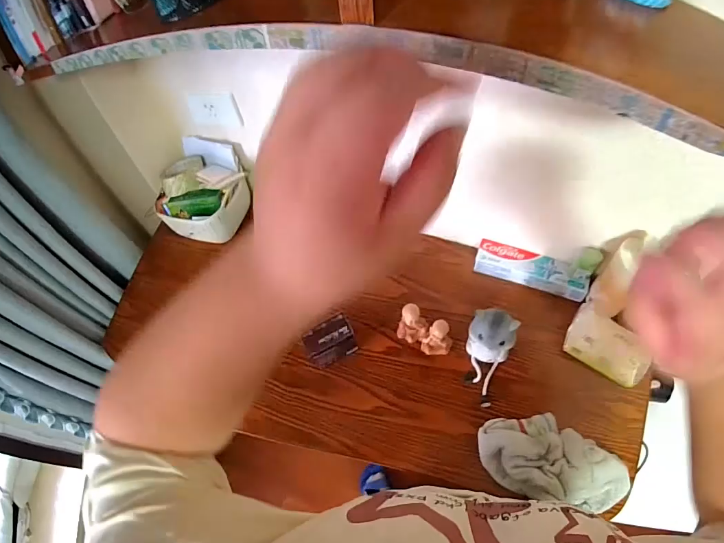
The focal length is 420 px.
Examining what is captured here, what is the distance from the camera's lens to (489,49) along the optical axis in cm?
20.2

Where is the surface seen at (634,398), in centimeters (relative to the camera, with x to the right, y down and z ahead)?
(45.1, 21.0, 57.2)

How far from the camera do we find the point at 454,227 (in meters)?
0.765

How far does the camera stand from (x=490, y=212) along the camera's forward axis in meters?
0.694

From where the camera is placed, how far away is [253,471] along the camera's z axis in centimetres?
136.2

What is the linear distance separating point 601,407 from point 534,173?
39.8 centimetres

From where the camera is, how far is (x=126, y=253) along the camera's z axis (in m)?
0.909

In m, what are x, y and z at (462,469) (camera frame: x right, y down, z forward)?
(0.146, 0.310, 0.593)

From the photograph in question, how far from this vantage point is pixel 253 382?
0.246 m

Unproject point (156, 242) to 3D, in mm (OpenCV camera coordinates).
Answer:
(-486, -82, 894)

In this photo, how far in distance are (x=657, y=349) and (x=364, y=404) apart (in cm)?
52.6

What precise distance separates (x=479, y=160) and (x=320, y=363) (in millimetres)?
406

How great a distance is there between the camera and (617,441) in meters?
0.555

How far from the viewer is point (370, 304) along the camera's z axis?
743mm

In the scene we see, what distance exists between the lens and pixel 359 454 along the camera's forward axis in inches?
24.86

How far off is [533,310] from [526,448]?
25.0cm
